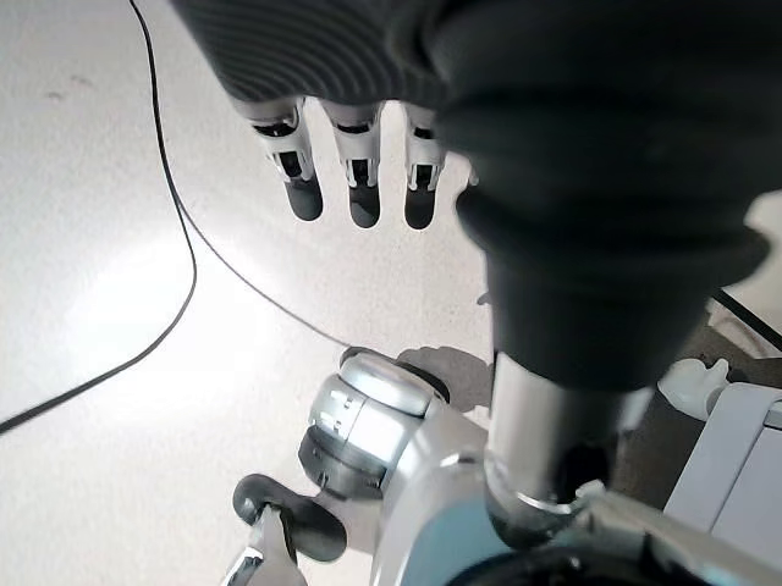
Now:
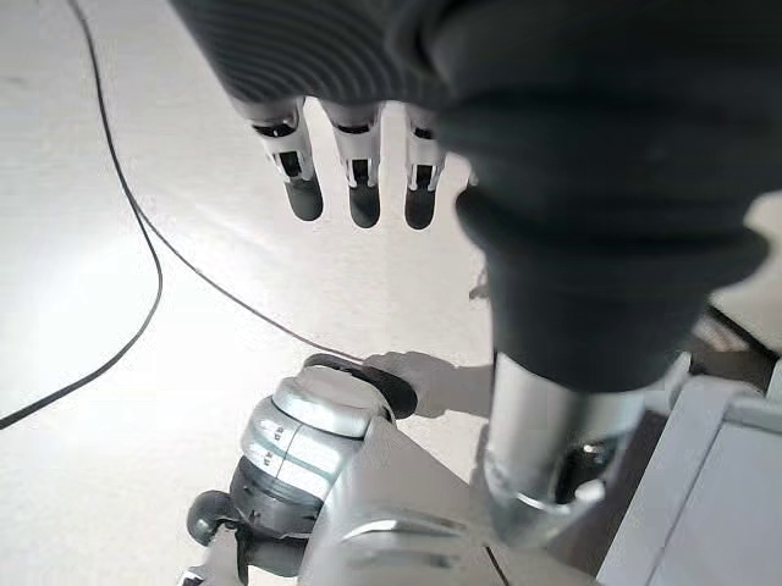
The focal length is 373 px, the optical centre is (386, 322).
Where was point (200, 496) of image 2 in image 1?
[246, 478]
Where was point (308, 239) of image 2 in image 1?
[347, 238]
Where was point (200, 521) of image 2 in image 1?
[247, 502]
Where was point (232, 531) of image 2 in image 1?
[277, 513]
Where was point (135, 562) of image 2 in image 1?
[178, 541]
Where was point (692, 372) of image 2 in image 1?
[729, 380]
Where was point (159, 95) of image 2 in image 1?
[212, 99]
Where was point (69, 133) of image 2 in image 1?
[128, 134]
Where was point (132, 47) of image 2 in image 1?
[188, 53]
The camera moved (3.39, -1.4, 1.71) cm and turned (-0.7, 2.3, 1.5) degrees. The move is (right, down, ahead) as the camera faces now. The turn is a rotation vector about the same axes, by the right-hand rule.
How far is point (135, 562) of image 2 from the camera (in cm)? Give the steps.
Match in image 1: (178, 541)
Lens distortion: small
Corrected for the turn = (178, 541) rotated by (0.7, -2.3, -1.5) degrees = (165, 546)
Disparity in x = 165 - 135 = 30 px
Pixels from centre = 165 - 386 = -221 px
Depth = (focal length · move right - pixels from centre · move ahead) / disparity = (373 · 3.39 - (-221) · 1.71) / 30 = (1264.47 - (-377.91)) / 30 = 1642.38 / 30 = 54.7 cm
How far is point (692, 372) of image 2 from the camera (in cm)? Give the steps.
Match in image 1: (729, 380)
Lens distortion: too large to triangulate
Estimated depth ≈ 66.4 cm
